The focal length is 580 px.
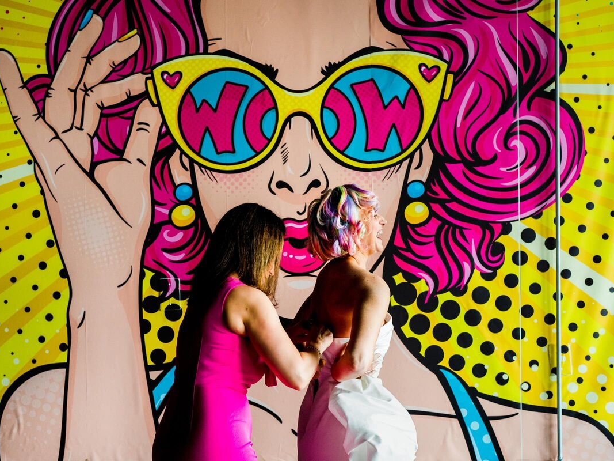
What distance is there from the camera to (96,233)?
11.9ft

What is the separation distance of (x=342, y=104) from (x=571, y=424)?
2.40 metres

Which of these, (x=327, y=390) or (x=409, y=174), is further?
(x=409, y=174)

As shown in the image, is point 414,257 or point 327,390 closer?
point 327,390

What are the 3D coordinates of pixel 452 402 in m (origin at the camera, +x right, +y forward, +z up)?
(0.89, 3.56, -1.05)

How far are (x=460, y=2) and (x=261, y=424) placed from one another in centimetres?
290

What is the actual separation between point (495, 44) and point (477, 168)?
78cm

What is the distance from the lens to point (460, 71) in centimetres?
363

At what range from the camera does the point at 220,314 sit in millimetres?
1824

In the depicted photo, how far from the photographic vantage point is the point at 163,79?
364 centimetres

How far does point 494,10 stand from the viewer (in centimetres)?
363

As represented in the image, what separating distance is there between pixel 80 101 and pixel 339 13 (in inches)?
68.0

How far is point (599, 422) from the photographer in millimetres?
3539

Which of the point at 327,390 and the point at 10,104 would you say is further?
the point at 10,104

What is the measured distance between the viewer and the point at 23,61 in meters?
3.67

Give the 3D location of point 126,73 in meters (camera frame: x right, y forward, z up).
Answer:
(-1.14, 3.65, 0.99)

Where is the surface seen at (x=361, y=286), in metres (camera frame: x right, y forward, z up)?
(0.20, 2.13, -0.20)

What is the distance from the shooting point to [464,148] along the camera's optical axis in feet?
11.9

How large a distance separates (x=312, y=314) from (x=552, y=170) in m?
2.01

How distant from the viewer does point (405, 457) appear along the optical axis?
6.96 ft

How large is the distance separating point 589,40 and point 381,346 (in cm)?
251
